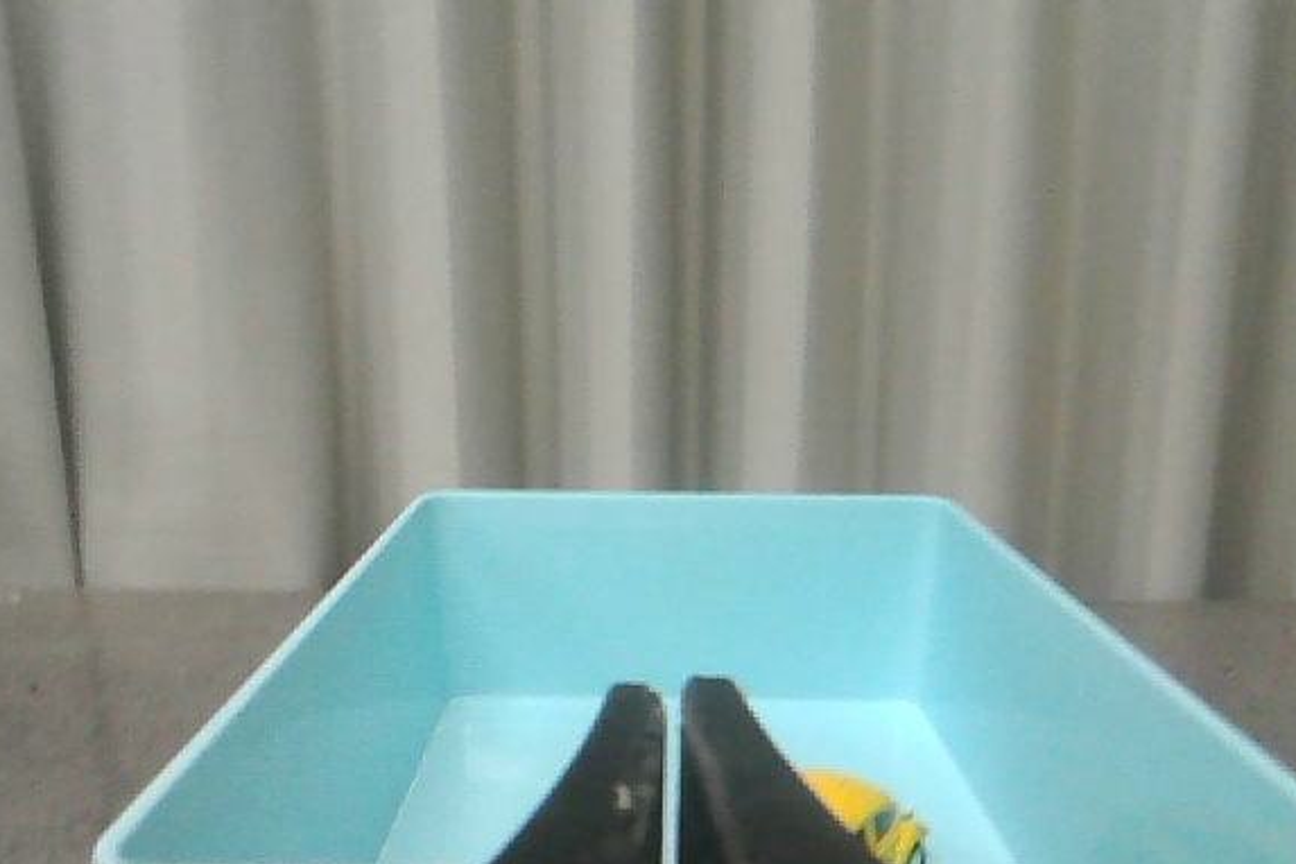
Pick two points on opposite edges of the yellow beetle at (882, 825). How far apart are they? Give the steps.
Physical span: about 4.5 cm
Edges: (814, 769), (924, 860)
Span in the image = sqrt((924 - 814)^2 + (860 - 769)^2) = 143 px
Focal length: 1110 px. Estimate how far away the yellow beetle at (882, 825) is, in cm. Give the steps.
Depth = focal length * physical span / span in the image = 1110 * 4.5 / 143 = 34.9 cm
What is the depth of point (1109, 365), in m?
0.709
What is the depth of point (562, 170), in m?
0.676
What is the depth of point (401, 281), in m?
0.667
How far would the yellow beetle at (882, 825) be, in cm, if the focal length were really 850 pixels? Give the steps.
Depth = focal length * physical span / span in the image = 850 * 4.5 / 143 = 26.7 cm
